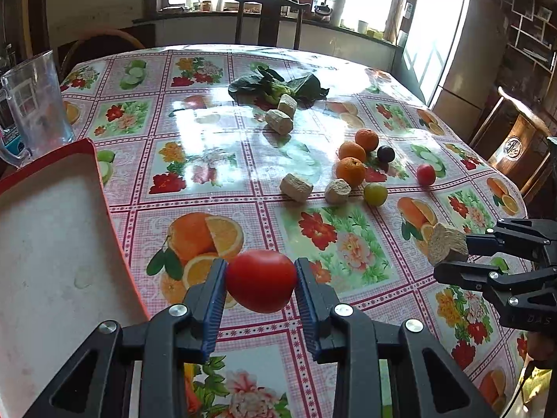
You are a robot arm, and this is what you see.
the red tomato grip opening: 3.2 centimeters
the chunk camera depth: 13.1 centimeters
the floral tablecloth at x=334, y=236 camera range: 21.6 centimeters
